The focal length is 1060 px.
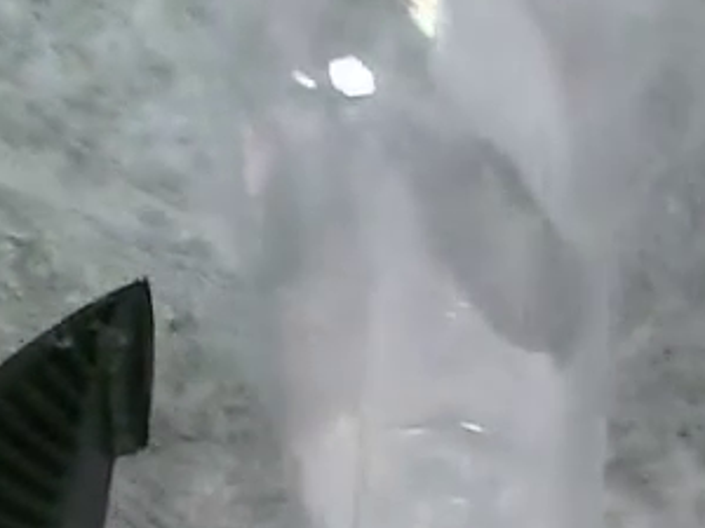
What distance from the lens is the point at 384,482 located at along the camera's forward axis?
17.5cm

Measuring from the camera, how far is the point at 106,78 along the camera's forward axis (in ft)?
0.45

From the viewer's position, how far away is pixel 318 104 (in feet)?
0.46

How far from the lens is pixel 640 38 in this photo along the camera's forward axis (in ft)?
0.43

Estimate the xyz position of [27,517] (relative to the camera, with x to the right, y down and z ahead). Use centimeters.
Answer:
(-2.9, 2.3, 9.7)

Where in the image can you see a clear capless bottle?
(426, 181)

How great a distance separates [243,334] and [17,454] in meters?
0.06

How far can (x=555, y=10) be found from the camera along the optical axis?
0.13 meters

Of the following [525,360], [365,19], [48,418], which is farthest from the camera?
[525,360]

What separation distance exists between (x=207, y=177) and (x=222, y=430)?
0.05 m

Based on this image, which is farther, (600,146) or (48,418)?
(600,146)

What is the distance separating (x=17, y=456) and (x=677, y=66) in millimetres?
90

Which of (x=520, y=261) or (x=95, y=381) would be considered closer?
(x=95, y=381)

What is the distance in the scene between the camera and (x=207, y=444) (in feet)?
0.59

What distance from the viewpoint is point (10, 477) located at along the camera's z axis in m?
0.10

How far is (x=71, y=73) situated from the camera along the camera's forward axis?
0.14 meters

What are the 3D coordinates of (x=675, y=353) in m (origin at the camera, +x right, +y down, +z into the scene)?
(0.047, 0.013, 0.162)

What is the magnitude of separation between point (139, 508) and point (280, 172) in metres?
0.08
